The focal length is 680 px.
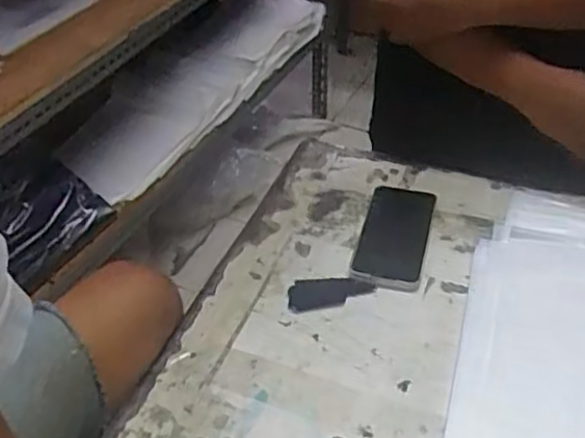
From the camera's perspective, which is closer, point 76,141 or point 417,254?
point 417,254

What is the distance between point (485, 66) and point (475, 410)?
40.2 centimetres

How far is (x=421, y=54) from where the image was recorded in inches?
32.69

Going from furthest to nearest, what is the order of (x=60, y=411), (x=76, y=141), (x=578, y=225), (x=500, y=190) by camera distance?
(x=76, y=141)
(x=500, y=190)
(x=578, y=225)
(x=60, y=411)

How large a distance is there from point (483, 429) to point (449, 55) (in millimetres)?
435

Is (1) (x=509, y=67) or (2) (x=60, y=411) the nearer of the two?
(2) (x=60, y=411)

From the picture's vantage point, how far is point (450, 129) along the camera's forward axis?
38.40 inches

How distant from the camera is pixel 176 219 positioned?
1854 millimetres

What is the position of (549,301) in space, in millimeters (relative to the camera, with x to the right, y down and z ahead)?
(264, 85, 698)

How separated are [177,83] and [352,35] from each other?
1.089 m

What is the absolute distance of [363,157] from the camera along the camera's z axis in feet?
2.986

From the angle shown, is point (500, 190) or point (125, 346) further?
point (500, 190)

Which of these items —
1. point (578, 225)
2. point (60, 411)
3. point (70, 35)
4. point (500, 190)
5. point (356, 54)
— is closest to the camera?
point (60, 411)

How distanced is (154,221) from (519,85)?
1231 millimetres

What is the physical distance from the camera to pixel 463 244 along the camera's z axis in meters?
0.777

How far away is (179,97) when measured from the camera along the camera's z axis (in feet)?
5.186

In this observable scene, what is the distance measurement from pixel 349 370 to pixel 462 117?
42.3 cm

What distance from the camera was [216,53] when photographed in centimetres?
173.1

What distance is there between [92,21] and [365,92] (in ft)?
4.807

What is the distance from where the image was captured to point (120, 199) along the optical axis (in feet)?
4.604

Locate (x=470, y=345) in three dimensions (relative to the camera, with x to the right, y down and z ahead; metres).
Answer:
(0.177, 0.126, 0.677)

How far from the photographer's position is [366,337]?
2.246 feet

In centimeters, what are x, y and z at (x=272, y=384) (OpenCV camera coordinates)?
(-1.9, 15.8, 65.3)
